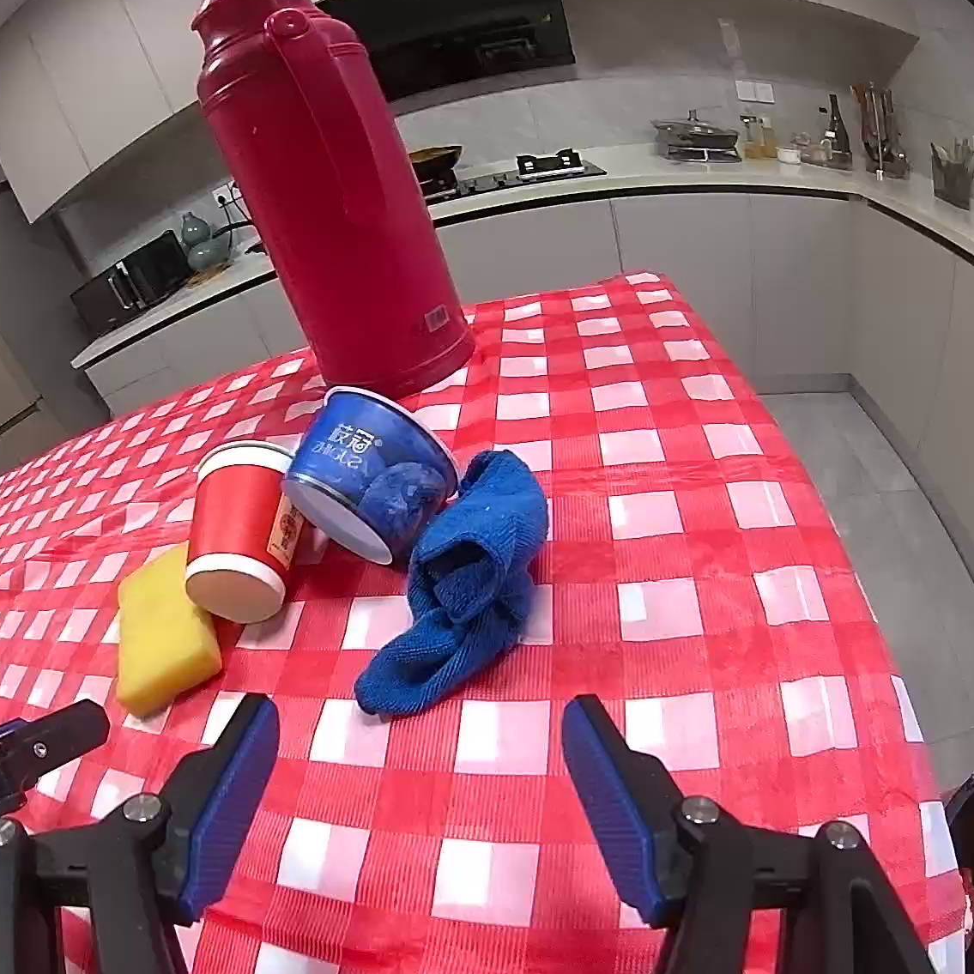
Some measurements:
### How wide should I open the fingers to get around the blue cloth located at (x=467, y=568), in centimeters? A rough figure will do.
5

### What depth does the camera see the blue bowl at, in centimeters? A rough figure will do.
23

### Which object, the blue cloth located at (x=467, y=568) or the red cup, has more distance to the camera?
red cup

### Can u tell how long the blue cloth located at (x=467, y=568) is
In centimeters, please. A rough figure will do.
12

